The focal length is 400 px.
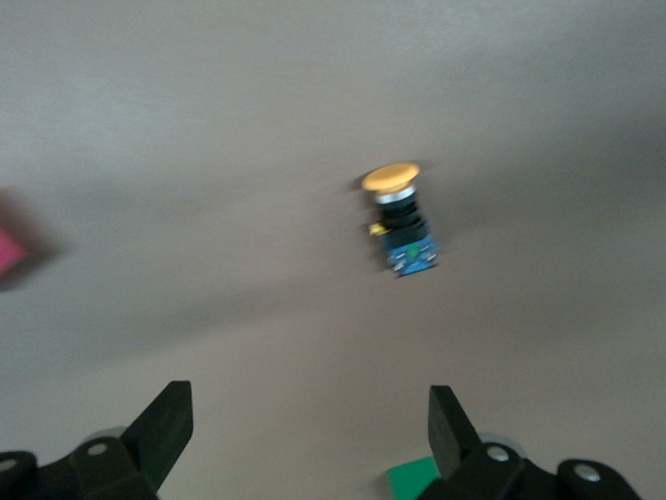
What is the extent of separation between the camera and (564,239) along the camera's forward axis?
334 mm

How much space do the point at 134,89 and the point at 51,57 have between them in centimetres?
5.3

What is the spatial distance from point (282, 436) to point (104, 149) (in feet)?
0.973

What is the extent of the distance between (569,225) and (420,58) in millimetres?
182

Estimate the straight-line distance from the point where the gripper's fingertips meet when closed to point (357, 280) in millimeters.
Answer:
179

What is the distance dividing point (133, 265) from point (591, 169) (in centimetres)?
36.8

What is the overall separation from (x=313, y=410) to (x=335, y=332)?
0.289ft

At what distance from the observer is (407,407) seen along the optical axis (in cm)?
38.9

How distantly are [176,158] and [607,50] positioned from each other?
1.038 ft

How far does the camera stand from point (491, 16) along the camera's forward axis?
27.0 cm

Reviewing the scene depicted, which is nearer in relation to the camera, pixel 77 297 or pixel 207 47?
pixel 207 47

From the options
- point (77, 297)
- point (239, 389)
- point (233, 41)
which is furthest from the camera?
point (239, 389)

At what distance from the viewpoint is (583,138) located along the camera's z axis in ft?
0.997

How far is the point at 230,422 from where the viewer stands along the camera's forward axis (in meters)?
0.382

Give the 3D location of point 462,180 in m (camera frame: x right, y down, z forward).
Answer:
(0.097, -0.057, 0.311)

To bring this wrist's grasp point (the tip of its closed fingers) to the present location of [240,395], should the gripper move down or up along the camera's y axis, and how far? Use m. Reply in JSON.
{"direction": "down", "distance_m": 0.067}

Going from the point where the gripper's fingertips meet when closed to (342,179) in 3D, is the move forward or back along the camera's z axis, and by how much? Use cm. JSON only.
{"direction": "forward", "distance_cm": 14.1}

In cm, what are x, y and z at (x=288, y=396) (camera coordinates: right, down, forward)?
(-4.4, 13.2, 37.5)

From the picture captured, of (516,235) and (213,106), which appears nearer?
(213,106)

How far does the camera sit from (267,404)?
0.377m

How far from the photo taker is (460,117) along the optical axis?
29.3 cm

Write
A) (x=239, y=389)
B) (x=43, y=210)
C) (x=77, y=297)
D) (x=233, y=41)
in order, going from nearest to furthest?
1. (x=233, y=41)
2. (x=43, y=210)
3. (x=77, y=297)
4. (x=239, y=389)

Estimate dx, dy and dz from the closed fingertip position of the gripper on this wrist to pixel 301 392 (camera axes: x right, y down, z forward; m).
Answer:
(-0.022, 0.065, 0.209)

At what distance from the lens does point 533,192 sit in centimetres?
31.7

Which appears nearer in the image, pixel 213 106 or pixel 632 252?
pixel 213 106

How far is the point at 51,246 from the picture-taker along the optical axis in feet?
1.012

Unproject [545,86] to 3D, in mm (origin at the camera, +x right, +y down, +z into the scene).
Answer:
(151, -121, 289)
